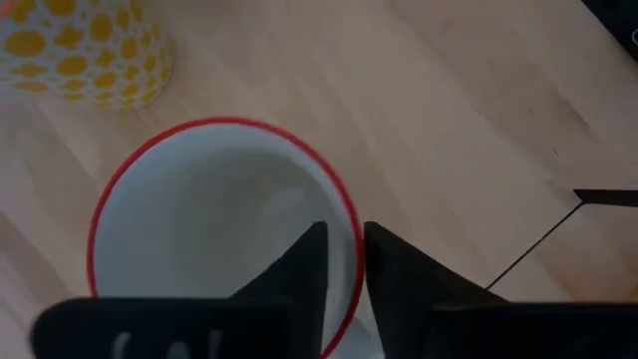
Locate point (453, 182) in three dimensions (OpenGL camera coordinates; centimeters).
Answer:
(7.9, 0.0, -19.3)

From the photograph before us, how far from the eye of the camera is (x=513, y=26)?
0.785 ft

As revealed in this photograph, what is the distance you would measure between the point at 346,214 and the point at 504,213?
143 millimetres

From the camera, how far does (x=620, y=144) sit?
0.764 feet

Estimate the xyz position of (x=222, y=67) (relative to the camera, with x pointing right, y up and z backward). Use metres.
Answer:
(-0.064, 0.075, -0.210)

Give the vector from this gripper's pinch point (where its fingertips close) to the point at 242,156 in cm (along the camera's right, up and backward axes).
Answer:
(-4.0, 2.9, -1.2)

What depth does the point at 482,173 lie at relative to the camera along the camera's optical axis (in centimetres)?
19.3

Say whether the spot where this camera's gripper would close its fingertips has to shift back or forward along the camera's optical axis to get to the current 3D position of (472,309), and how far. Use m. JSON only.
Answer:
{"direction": "back", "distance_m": 0.064}

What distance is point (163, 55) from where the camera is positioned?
0.207 metres

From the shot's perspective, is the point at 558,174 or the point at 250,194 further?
the point at 558,174

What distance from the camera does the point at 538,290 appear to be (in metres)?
0.232

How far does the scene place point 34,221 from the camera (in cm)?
25.2

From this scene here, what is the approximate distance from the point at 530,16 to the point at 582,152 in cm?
10.8

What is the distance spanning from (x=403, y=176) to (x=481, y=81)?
0.109 metres

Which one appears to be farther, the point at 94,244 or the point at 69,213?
the point at 69,213

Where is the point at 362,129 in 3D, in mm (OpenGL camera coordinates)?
(25, 33, -198)

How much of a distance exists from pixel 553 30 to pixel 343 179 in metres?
0.199

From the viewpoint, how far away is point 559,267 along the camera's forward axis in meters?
0.232

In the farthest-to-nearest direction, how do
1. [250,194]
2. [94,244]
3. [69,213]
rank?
1. [69,213]
2. [250,194]
3. [94,244]

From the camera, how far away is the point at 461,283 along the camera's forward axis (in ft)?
0.215

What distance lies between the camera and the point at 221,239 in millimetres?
147

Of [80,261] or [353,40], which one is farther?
[80,261]

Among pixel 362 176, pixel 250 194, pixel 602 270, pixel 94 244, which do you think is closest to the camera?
pixel 94 244

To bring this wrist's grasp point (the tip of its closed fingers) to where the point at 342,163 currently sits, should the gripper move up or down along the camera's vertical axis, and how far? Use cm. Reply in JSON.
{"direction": "up", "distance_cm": 3.1}

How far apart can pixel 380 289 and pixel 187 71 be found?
0.194 m

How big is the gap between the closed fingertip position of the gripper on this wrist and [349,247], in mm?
16

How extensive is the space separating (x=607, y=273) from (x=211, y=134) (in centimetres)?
28.5
